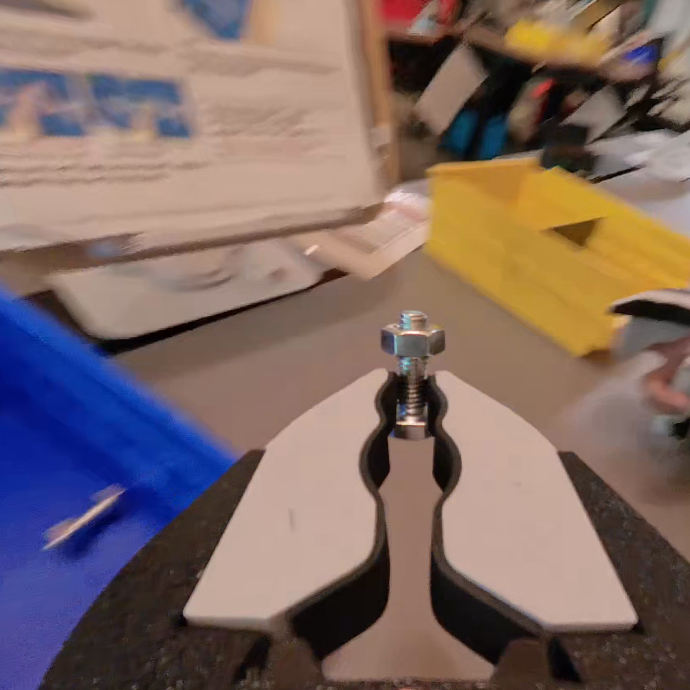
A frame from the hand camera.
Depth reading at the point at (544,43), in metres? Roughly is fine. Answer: about 2.98m
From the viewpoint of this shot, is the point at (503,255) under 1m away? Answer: yes
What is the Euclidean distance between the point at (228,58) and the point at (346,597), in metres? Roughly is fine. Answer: about 0.40m
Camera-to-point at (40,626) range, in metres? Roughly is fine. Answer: about 0.23m
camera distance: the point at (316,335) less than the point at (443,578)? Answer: no
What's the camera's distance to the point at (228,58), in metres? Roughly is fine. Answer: about 0.37m
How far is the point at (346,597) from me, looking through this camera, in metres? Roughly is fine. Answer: about 0.06m
